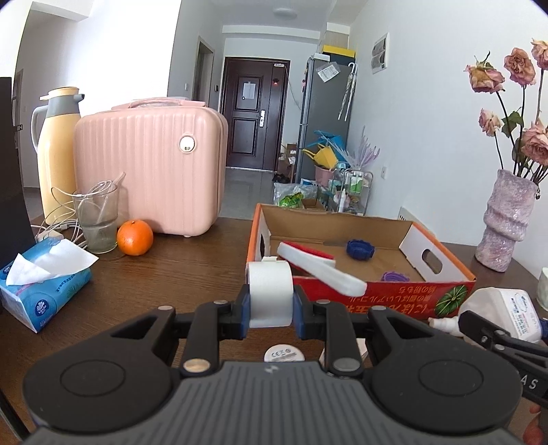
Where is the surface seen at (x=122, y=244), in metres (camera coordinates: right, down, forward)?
(-0.243, 0.026, 0.364)

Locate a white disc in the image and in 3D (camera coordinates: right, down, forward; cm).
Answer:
(283, 354), at (1.1, 12.9, 24.0)

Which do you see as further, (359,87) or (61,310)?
(359,87)

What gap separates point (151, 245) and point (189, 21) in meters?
3.098

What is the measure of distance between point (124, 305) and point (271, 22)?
4559 millimetres

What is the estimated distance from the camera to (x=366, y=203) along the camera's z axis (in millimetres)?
2000

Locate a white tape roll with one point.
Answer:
(270, 291)

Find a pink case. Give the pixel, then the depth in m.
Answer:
(147, 171), 0.398 m

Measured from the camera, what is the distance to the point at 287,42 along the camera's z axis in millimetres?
3675

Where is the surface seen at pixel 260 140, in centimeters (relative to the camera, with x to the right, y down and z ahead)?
(-22.0, -161.6, 450.4)

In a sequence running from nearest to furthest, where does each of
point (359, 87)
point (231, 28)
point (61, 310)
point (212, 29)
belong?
1. point (61, 310)
2. point (359, 87)
3. point (212, 29)
4. point (231, 28)

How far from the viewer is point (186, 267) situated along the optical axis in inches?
15.02

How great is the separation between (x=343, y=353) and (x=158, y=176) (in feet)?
1.373

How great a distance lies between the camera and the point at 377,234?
497mm

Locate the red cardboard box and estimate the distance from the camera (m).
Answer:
[394,296], 0.281 m

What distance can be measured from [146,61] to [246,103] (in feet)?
7.906

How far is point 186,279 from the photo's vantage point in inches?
13.91

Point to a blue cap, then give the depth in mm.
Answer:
[360, 249], 460 mm

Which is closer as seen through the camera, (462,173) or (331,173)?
(462,173)

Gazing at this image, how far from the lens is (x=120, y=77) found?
6.843 ft

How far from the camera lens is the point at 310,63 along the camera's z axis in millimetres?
2477

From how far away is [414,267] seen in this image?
17.54 inches
